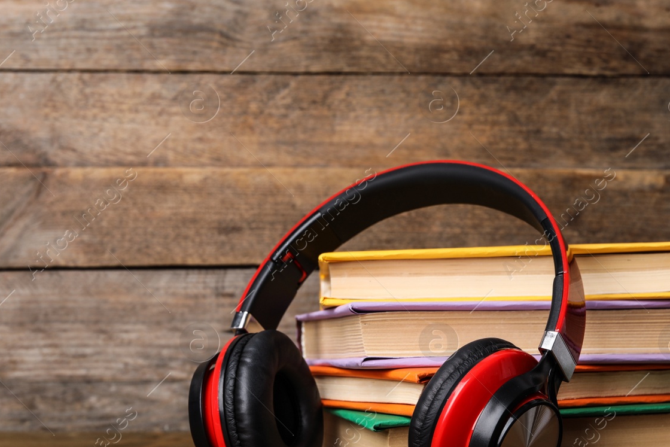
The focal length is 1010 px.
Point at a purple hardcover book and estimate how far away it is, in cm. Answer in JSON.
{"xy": [545, 304], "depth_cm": 43.5}
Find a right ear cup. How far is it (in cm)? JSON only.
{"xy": [458, 419], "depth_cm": 37.2}
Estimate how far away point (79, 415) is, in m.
0.61
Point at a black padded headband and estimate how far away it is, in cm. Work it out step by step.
Position in the image: (389, 204)
Opposite edges: (260, 264), (544, 207)
Span in the image = √((544 - 260)² + (264 - 207)²) = 290 px
Physical span ≈ 13.3 cm
Distance = focal length × physical span / span in the image = 1010 × 13.3 / 290 = 46.3 cm
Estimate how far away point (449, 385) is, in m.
0.38
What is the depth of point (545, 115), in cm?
63.0
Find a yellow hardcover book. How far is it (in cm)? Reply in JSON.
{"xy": [518, 272], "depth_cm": 44.2}
